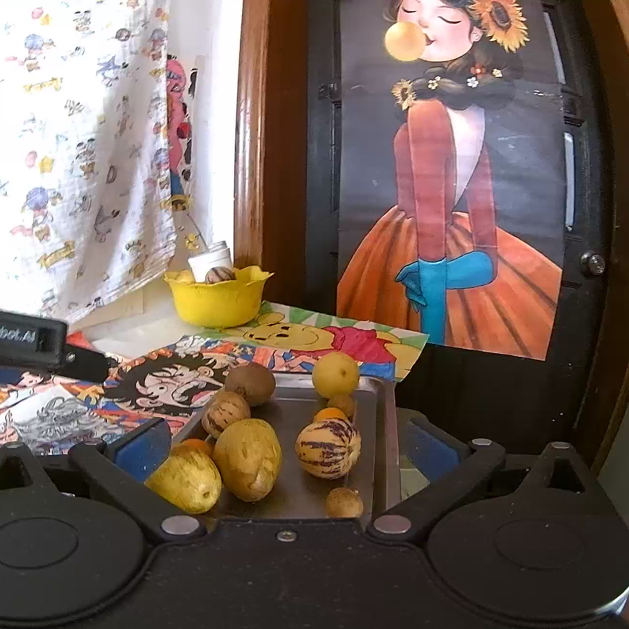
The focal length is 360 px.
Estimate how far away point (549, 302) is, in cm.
72.0
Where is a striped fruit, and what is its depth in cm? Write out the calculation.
Pixel: (330, 444)
Opposite edges: (295, 448), (360, 448)
Size in pixels = 360 - 295 = 65 px
Real size ≈ 5.2 cm
Depth = focal length · real size / size in pixels = 360 · 5.2 / 65 = 28.8 cm
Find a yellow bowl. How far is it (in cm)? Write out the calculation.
Pixel: (225, 304)
Opposite edges: (175, 301), (261, 295)
Size in pixels = √((261 - 175)² + (301 - 295)²) = 86 px
Real size ≈ 16.4 cm
Depth = focal length · real size / size in pixels = 360 · 16.4 / 86 = 68.7 cm
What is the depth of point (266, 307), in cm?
79.2
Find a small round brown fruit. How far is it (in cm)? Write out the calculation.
Pixel: (252, 381)
Opposite edges: (232, 369), (271, 396)
Size in pixels = √((271 - 232)² + (396 - 369)²) = 47 px
Real size ≈ 5.2 cm
Depth = focal length · real size / size in pixels = 360 · 5.2 / 47 = 39.8 cm
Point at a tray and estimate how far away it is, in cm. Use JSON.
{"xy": [297, 494], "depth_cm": 26.4}
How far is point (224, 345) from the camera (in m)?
0.57
